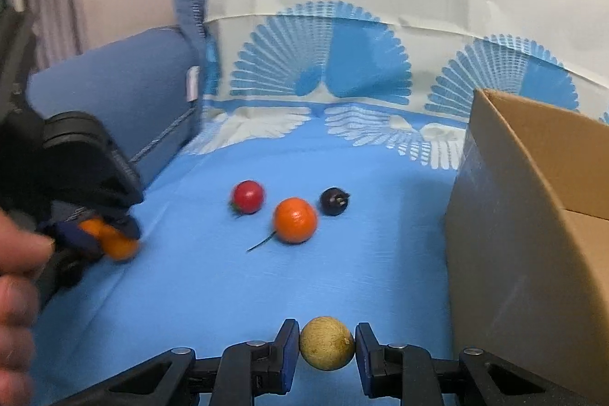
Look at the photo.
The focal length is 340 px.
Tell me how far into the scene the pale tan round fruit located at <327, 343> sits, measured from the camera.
5.1 in

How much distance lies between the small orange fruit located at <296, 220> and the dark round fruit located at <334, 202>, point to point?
2.1 in

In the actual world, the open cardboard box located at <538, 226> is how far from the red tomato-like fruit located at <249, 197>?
9.9 in

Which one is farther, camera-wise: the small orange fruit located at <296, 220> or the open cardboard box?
the small orange fruit

